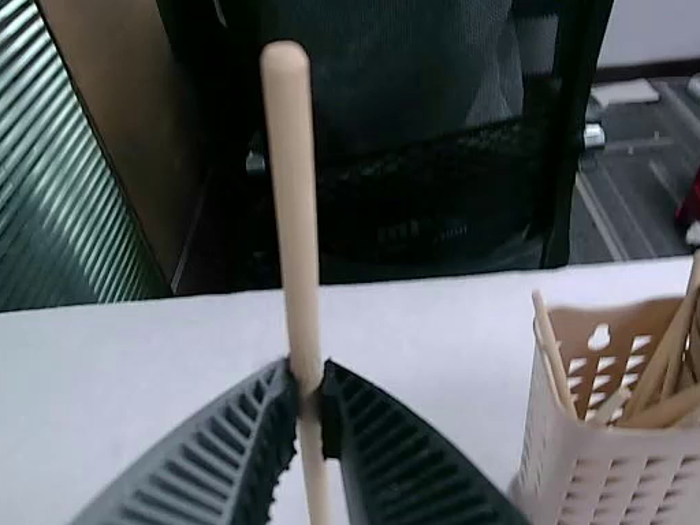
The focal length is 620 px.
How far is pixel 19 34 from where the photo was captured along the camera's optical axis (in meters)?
0.877

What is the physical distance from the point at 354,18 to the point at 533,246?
428mm

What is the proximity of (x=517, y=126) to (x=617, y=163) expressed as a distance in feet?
4.134

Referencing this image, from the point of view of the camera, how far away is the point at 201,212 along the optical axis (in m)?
1.495

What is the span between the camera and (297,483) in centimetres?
43.4

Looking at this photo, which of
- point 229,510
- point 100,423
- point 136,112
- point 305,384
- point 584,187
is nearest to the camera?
point 229,510

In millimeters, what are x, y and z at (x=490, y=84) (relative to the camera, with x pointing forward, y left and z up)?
(812, -183, 233)

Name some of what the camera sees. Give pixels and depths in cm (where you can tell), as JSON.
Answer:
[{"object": "basket", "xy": [622, 483], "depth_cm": 29.9}, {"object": "chair", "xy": [445, 114], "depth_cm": 83.9}, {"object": "held chopstick", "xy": [295, 208]}]

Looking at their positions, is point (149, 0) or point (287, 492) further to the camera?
point (149, 0)

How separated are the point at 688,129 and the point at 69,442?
6.929 feet

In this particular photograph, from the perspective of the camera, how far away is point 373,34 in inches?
30.39

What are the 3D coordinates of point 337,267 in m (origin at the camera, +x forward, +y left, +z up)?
(0.963, 0.020, -0.007)

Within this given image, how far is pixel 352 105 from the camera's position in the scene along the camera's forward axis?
0.833 m

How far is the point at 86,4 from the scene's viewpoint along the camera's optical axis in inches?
41.36

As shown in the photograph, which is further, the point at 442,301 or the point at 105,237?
the point at 105,237

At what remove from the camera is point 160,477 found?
9.3 centimetres

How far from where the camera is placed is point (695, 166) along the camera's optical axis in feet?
6.175

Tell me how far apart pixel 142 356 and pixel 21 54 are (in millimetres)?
585
